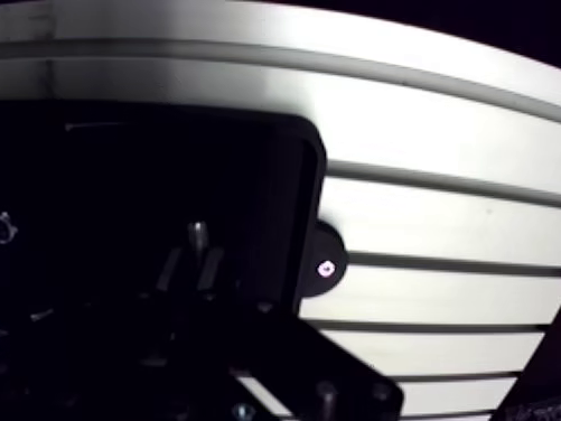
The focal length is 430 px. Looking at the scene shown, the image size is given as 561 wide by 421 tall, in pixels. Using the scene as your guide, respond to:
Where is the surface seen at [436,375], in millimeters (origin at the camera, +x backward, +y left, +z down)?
(-286, -115, 121)

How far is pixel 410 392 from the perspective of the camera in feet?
0.95

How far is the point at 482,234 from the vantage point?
22.5 cm

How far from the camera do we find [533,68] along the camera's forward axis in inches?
7.15

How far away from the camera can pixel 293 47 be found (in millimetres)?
179

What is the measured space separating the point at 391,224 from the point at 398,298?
5.2 centimetres

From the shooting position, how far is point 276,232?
21.6cm

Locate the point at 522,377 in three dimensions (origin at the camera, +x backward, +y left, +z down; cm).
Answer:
(-171.8, -117.2, 79.8)

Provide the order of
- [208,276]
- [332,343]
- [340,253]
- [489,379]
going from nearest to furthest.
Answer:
[332,343] → [208,276] → [340,253] → [489,379]

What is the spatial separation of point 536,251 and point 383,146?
12.7cm

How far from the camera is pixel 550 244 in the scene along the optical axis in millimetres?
230

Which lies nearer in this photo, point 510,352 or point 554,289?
point 554,289

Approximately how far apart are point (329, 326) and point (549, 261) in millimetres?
150

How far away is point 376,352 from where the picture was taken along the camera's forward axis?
26.6cm

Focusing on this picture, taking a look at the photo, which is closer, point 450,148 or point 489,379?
point 450,148

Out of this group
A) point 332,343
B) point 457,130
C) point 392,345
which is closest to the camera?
point 332,343

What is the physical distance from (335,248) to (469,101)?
100mm

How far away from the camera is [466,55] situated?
18.0 cm

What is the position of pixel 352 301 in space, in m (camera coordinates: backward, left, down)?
(-0.244, -0.042, 0.053)

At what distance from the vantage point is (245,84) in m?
0.19

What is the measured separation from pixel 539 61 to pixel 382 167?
10.2 cm

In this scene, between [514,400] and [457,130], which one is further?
[514,400]

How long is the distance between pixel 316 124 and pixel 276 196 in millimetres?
39
